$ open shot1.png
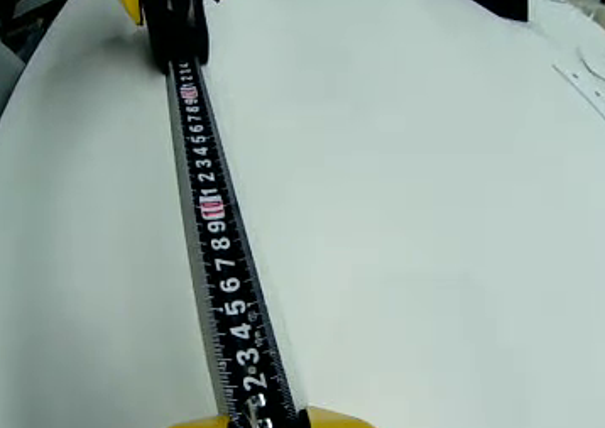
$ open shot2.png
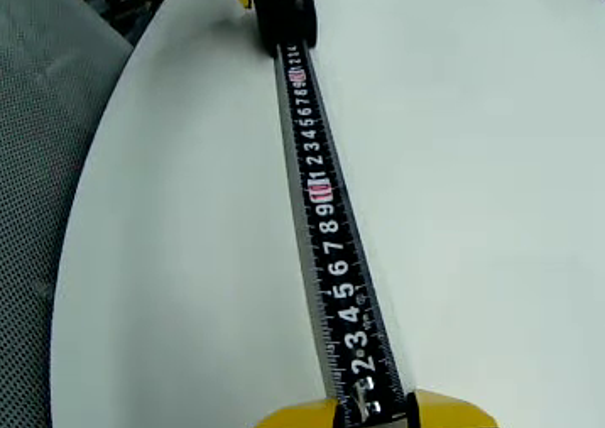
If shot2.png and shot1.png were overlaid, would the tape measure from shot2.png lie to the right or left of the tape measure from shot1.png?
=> Right.
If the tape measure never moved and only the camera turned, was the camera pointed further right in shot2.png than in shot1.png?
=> No.
